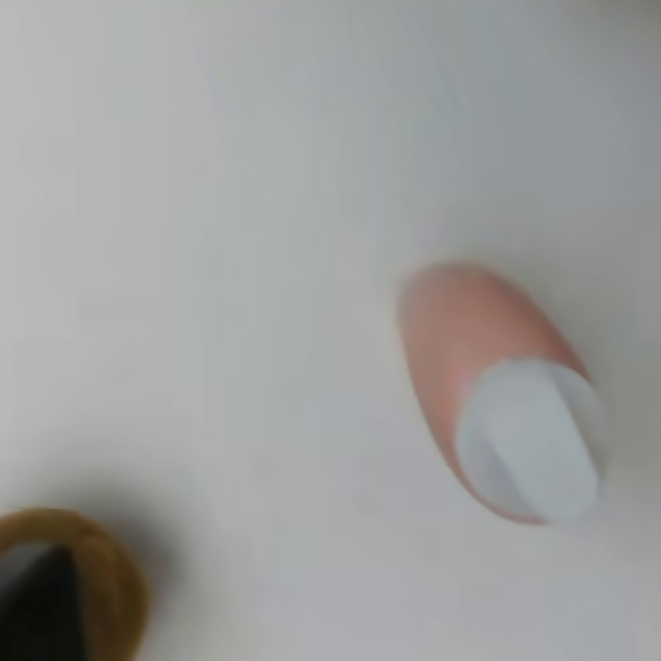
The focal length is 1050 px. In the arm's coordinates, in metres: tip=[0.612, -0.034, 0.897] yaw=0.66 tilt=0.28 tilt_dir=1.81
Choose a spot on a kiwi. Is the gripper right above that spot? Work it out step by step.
Kiwi: at (118, 597)
Where the gripper would land: (349, 340)
Error right in the picture ≈ -0.061 m
Error up in the picture ≈ -0.057 m
Picture right, in the arm's axes = (cos(yaw), sin(yaw)) = (cos(0.66), sin(0.66)) = (0.790, 0.613)
Picture up, in the arm's axes = (-sin(yaw), cos(yaw)) = (-0.613, 0.790)
Move = error right × picture right + error up × picture up = -0.061 × (0.790, 0.613) + (-0.057) × (-0.613, 0.790) = (-0.013, -0.082) m
New position = tip + move = (0.612, -0.034) + (-0.013, -0.082) = (0.599, -0.116) m
Distance to move = √((-0.013)² + (-0.082)²) = 0.083 m
Lined up (within 0.02 m)? 0.083 ≥ 0.02, so no
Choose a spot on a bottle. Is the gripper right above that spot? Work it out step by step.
Bottle: at (504, 401)
Where the gripper would land: (349, 340)
Error right in the picture ≈ 0.023 m
Error up in the picture ≈ 0.004 m
Picture right, in the arm's axes = (cos(yaw), sin(yaw)) = (cos(0.66), sin(0.66)) = (0.790, 0.613)
Picture up, in the arm's axes = (-sin(yaw), cos(yaw)) = (-0.613, 0.790)
Move = error right × picture right + error up × picture up = 0.023 × (0.790, 0.613) + 0.004 × (-0.613, 0.790) = (0.016, 0.017) m
New position = tip + move = (0.612, -0.034) + (0.016, 0.017) = (0.628, -0.017) m
Distance to move = √(0.016² + 0.017²) = 0.023 m
Lined up (within 0.02 m)? 0.023 ≥ 0.02, so no
